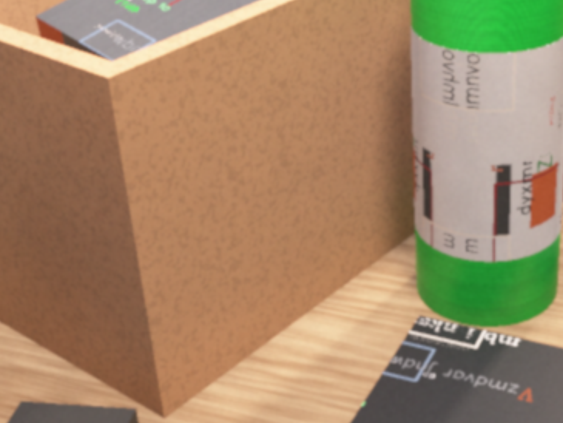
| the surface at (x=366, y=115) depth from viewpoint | 55.0 centimeters |
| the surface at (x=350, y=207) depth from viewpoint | 56.4 centimeters |
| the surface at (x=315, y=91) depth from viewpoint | 51.3 centimeters |
